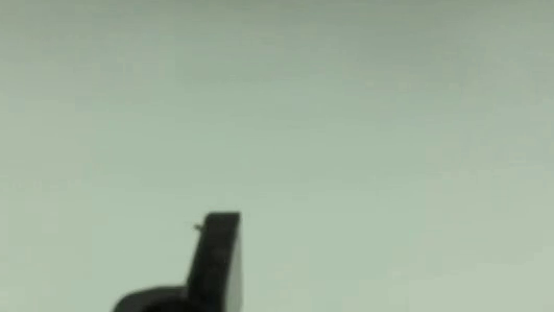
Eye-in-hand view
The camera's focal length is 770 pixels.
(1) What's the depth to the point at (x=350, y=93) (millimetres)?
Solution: 211
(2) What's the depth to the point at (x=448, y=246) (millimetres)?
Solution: 222
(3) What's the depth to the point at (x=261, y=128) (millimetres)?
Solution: 214
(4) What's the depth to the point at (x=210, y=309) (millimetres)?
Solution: 124
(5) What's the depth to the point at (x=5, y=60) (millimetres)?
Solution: 211
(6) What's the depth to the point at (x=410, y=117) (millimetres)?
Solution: 212
